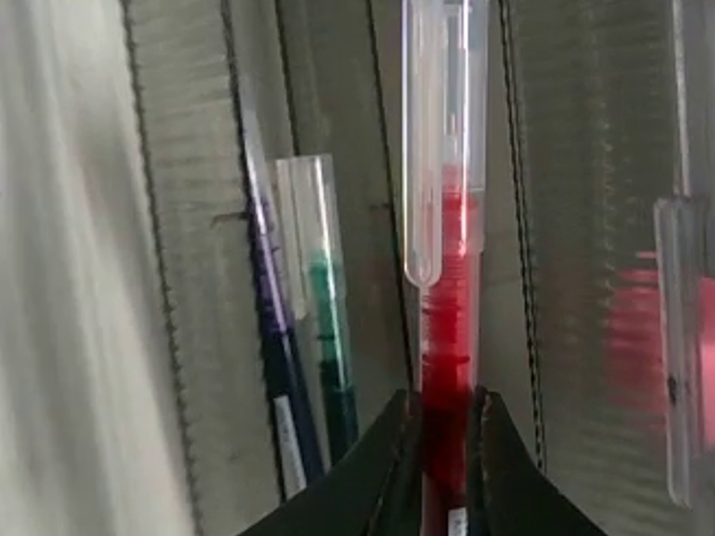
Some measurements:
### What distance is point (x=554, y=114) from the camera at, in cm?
22

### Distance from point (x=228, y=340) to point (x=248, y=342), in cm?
1

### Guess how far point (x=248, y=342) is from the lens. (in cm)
19

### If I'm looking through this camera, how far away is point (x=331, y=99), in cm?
32

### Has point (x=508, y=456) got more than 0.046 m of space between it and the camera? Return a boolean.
true

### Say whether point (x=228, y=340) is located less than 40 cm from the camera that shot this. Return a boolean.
true

